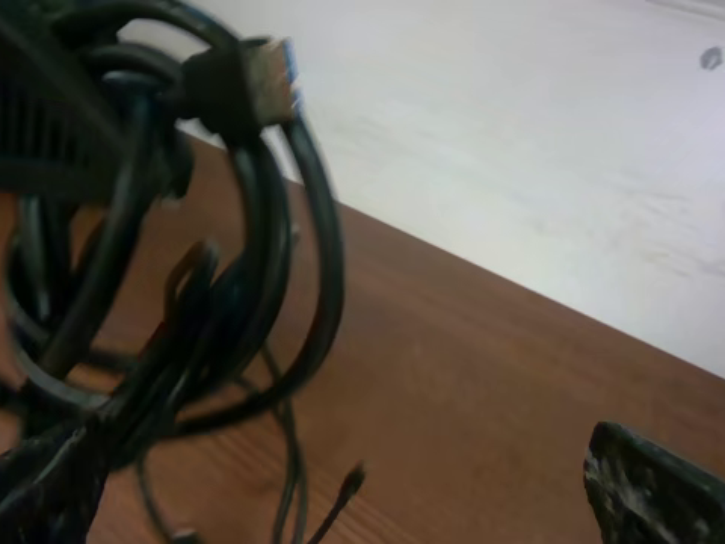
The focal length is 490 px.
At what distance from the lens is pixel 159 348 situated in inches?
4.13

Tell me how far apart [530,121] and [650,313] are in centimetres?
28.8

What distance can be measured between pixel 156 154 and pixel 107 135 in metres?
0.011

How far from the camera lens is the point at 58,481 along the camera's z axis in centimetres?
7.7

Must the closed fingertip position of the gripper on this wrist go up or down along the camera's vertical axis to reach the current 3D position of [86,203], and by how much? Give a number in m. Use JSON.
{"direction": "up", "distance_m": 0.051}

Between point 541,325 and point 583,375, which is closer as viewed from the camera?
point 583,375

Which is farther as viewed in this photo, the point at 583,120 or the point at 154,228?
the point at 154,228

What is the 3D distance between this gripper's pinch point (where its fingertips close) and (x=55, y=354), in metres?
0.085

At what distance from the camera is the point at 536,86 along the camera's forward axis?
0.550m

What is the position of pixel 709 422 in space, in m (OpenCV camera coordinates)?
(0.399, 0.173, 0.570)

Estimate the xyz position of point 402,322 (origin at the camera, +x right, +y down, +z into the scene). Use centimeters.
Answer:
(4.9, 6.2, 60.8)

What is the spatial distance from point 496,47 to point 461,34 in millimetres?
43

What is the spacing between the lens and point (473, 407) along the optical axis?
532mm

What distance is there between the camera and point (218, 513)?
408 millimetres

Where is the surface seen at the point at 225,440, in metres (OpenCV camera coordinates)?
(-0.129, 0.158, 0.457)

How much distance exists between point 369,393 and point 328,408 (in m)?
0.049

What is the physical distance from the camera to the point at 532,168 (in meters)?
0.602

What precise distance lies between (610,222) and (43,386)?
0.609 metres

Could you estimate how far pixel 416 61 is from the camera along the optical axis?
23.71 inches

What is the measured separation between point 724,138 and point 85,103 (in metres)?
0.579

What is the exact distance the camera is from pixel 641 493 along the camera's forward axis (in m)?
0.079

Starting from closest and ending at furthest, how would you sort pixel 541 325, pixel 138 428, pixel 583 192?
pixel 138 428 < pixel 583 192 < pixel 541 325

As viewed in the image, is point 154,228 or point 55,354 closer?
point 55,354

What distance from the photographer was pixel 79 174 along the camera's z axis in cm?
11.5

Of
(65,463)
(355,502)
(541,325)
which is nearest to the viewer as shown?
(65,463)

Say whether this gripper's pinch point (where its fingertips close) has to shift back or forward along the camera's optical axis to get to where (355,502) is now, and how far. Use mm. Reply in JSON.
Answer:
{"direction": "forward", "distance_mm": 339}

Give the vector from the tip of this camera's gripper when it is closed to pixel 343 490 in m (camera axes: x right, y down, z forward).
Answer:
(-0.015, 0.162, 0.345)
